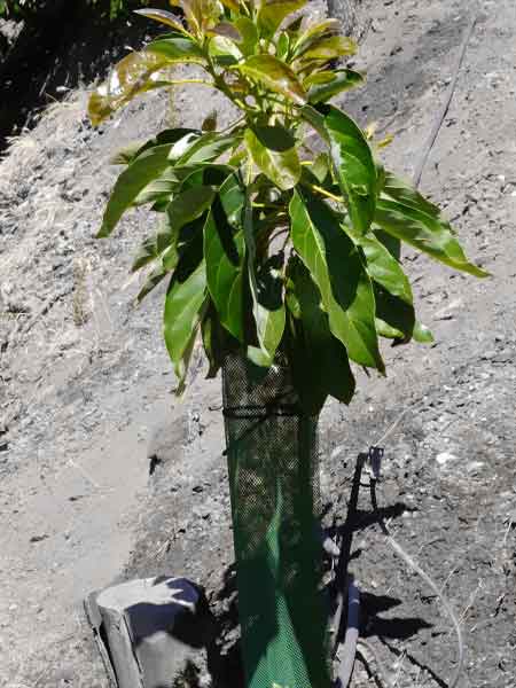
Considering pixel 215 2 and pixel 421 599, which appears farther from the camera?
pixel 421 599

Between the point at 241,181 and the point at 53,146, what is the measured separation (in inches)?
289

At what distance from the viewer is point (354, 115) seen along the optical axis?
6.75 m

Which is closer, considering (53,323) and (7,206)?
(53,323)

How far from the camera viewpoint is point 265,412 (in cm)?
254

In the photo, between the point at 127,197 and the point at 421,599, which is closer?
the point at 127,197

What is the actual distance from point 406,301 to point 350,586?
121 cm

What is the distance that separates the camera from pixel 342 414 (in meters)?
4.17

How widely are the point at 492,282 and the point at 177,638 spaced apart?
2291mm

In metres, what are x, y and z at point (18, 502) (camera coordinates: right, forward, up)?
(-1.28, 5.25, -0.85)

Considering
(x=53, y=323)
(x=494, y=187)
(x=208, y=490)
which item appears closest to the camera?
(x=208, y=490)

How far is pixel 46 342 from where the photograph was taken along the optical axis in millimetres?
7004

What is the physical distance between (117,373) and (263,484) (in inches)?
135

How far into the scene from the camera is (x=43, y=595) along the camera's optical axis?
4.38 m

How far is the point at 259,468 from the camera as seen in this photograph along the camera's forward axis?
2.58 m

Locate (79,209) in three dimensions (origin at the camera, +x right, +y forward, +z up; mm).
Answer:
(-1470, 8070, 1111)

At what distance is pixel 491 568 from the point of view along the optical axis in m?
3.04

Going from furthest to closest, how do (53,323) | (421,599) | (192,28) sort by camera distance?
1. (53,323)
2. (421,599)
3. (192,28)

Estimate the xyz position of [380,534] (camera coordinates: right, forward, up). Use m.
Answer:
(0.42, 3.33, -0.65)

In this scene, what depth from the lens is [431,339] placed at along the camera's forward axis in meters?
2.42

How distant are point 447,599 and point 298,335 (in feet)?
3.83

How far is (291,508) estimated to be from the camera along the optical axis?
2604 mm

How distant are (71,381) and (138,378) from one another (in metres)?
0.77
